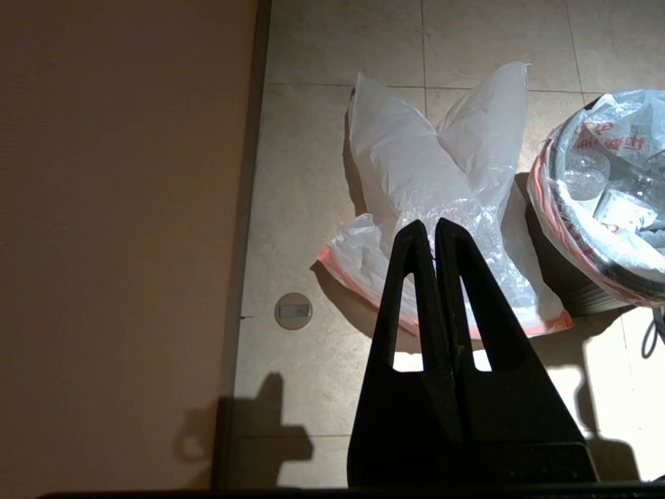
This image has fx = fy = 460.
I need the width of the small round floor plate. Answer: 0.062 meters.
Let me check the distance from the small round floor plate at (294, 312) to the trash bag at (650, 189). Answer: 0.580 meters.
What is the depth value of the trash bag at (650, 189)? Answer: 0.662 meters.
